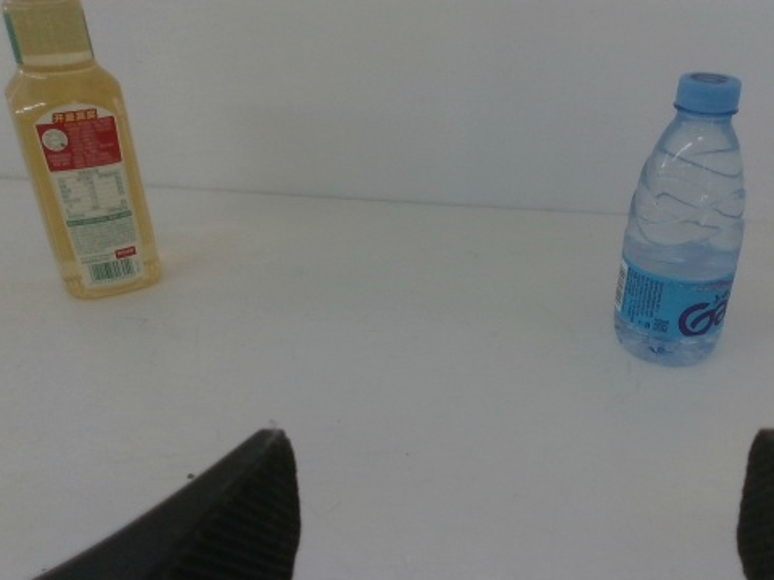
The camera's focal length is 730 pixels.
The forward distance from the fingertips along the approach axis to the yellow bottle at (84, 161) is 33.2 cm.
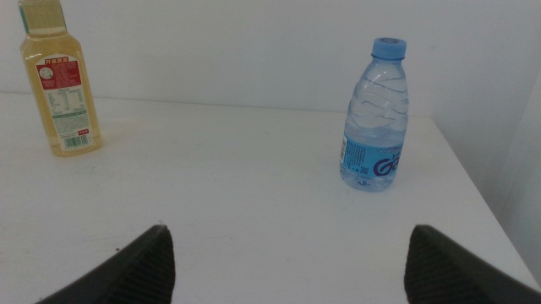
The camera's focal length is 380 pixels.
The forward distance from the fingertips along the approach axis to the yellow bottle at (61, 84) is 33.2 cm.
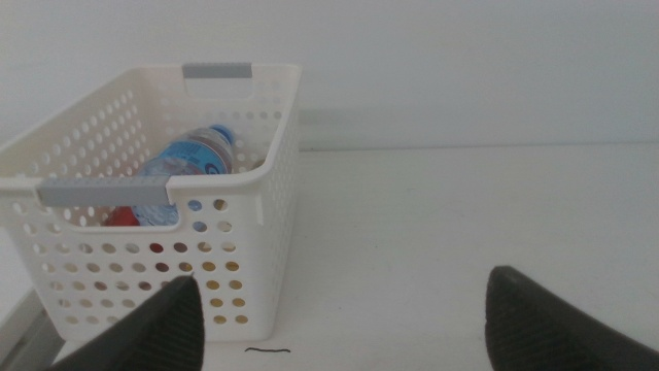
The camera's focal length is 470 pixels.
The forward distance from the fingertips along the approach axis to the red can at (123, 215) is 24.1 cm.
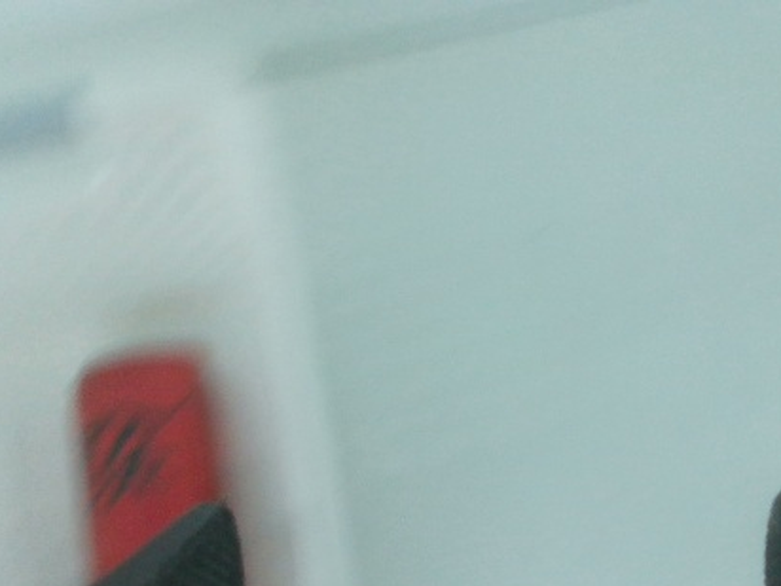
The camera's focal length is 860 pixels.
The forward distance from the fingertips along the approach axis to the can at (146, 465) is 18.0 cm.
